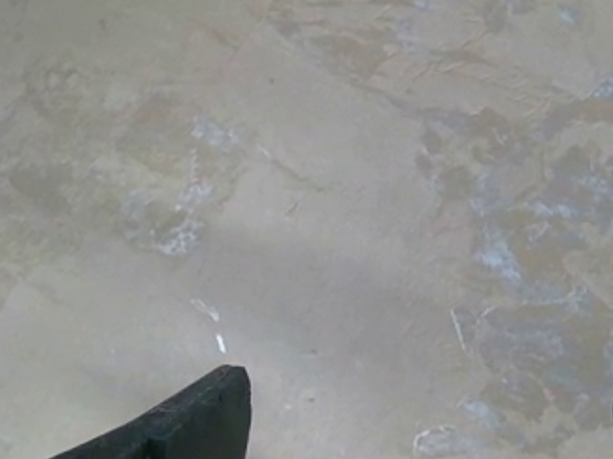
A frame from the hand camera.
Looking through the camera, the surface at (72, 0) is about 45.5 cm away.
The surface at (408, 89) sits 38.1 cm from the camera.
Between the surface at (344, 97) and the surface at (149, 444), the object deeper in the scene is the surface at (344, 97).
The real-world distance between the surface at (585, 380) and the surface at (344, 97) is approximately 18.6 cm.
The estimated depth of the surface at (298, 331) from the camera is 35.6 cm.
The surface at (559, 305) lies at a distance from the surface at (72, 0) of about 31.9 cm.
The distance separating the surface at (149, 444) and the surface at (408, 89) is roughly 30.4 cm.
